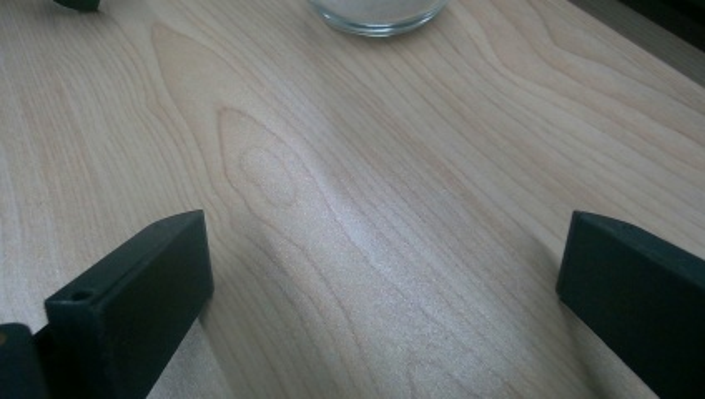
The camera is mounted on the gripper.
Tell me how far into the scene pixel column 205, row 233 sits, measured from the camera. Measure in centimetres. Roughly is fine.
7
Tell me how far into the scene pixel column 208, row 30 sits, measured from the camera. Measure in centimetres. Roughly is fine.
11
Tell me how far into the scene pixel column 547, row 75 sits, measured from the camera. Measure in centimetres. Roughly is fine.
10
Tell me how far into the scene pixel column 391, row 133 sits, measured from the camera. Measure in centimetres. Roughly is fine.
10
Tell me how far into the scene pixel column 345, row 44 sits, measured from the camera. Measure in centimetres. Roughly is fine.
11
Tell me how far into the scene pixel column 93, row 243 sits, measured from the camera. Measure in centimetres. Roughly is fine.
8
